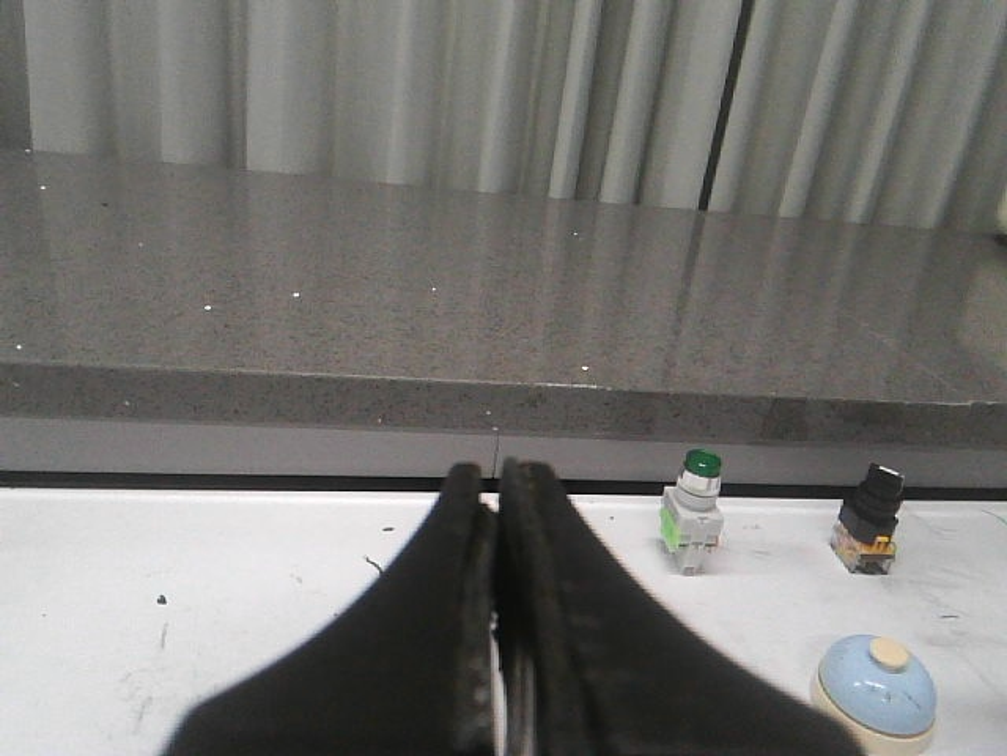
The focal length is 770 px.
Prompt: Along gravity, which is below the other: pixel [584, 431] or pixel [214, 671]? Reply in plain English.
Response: It's pixel [214, 671].

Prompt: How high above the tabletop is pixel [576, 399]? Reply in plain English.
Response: It's 8.4 cm up.

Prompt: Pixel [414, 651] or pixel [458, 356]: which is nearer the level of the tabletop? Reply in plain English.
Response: It's pixel [458, 356].

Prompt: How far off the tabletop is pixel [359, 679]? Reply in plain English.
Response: It's 28.5 cm up.

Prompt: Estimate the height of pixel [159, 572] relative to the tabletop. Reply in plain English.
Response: Its height is 0.0 cm.

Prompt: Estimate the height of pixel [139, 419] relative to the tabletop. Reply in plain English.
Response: Its height is 5.4 cm.

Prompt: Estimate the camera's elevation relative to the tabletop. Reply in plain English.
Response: It's 33.6 cm up.

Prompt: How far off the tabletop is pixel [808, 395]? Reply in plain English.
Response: Its height is 9.5 cm.

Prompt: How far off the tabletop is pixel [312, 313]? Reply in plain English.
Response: It's 9.5 cm up.

